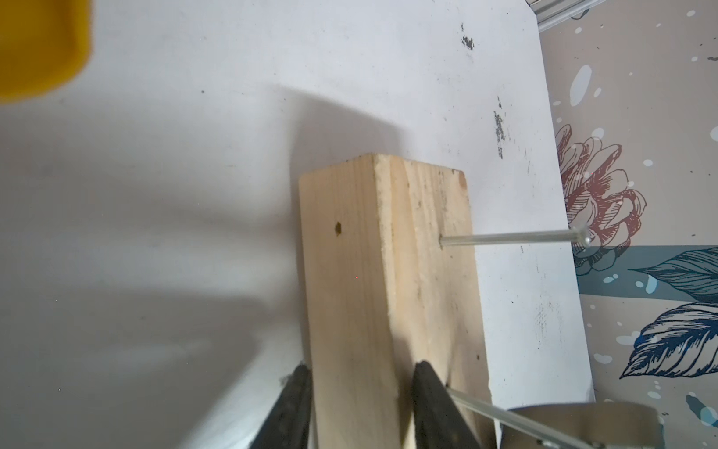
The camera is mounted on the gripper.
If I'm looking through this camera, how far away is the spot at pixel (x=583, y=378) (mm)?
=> Around 483 millimeters.
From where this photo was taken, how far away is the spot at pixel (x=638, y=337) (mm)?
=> I'd estimate 525 millimeters.
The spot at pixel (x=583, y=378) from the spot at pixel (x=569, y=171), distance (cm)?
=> Straight line: 34.0 centimeters.
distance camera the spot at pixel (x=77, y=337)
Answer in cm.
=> Its depth is about 7.5 centimeters.
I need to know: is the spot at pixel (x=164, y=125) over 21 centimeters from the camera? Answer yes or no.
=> no
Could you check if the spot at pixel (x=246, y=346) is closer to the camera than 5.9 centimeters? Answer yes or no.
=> no
